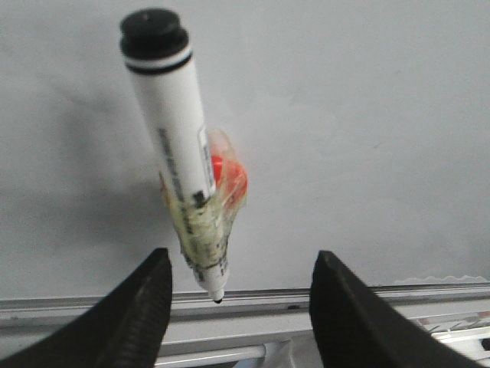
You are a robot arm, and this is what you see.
Prompt: For a person standing where the camera is and facing the same way, which hand, left or right, is nearer to the white marker @ [155, 47]?
[1] left
[2] right
Response: [1]

Prompt: If arms enter from the left and right edges of the photo and the nearer arm always does the grasp, should the left arm take the whiteboard @ [351, 105]?
[1] yes
[2] no
Response: [2]

Prompt: Which image direction, right or left, takes a centred tool toward the whiteboard @ [351, 105]?
[1] left
[2] right
Response: [2]

